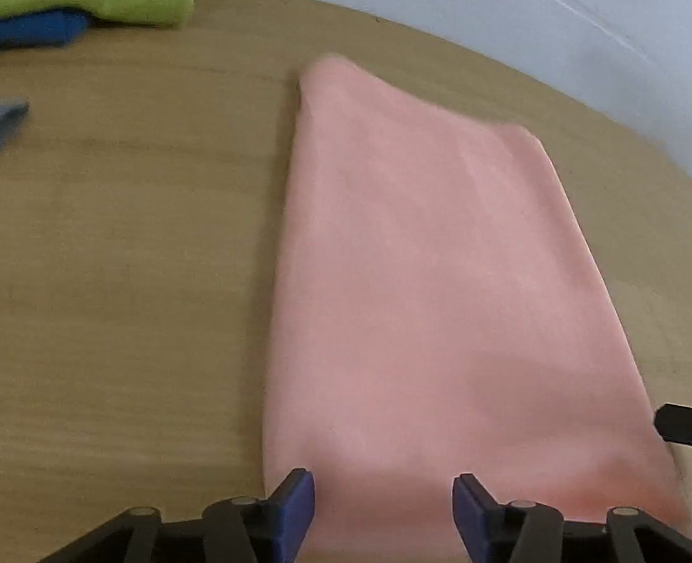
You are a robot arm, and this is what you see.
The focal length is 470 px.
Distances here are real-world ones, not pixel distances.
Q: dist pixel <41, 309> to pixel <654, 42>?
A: It's about 0.983 m.
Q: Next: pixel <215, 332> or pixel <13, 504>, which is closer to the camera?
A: Pixel <13, 504> is nearer.
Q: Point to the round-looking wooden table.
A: <73, 301>
